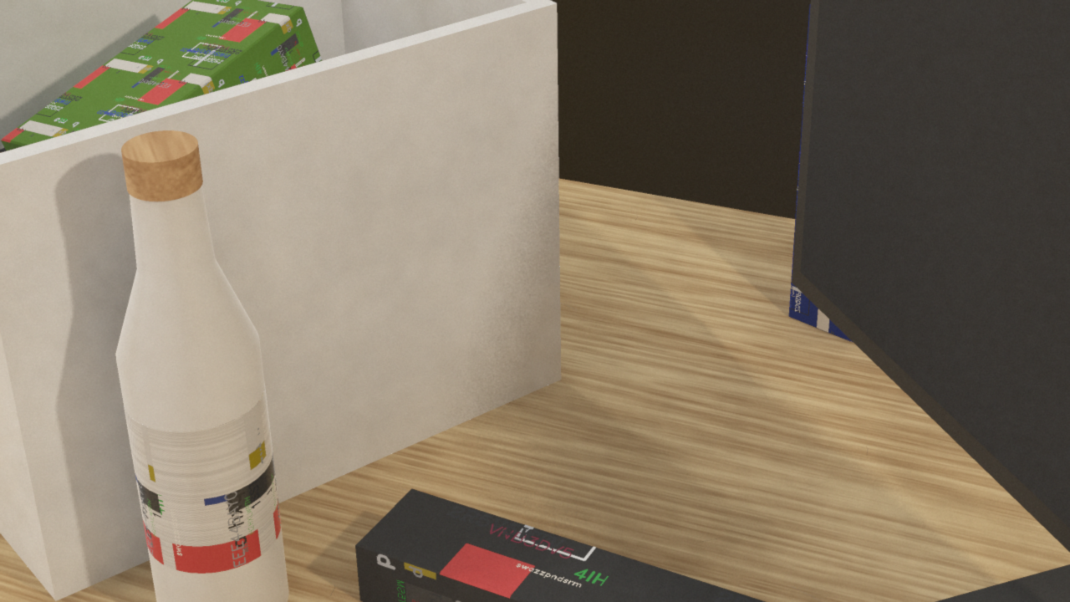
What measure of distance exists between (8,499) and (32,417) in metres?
0.076

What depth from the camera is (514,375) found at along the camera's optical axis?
91.8cm

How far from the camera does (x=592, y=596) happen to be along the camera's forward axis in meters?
0.730

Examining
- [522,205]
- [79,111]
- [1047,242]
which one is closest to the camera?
[1047,242]

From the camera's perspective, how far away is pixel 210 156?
2.436ft

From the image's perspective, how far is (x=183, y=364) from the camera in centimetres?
68.8

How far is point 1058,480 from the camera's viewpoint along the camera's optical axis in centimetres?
68.0

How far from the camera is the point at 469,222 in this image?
853mm

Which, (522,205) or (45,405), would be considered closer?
(45,405)

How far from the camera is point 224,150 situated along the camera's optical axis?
74.6cm

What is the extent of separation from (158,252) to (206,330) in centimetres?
3.8

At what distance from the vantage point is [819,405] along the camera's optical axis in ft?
3.002

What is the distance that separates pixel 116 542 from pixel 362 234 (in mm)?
185

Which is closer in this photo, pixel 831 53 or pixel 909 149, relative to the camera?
pixel 909 149

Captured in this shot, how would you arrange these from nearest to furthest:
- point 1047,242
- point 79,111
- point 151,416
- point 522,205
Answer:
1. point 1047,242
2. point 151,416
3. point 79,111
4. point 522,205

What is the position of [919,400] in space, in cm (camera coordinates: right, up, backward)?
(17.6, -4.6, -77.5)

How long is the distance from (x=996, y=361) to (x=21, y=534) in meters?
0.453

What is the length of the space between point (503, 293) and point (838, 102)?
0.675 ft

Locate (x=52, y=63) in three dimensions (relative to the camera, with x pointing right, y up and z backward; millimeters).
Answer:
(-253, 124, -885)

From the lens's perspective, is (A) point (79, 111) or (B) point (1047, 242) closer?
(B) point (1047, 242)

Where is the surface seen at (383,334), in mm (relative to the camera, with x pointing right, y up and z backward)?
(-76, -17, -847)

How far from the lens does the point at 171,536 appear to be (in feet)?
2.399

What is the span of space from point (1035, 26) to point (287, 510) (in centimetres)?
42.7
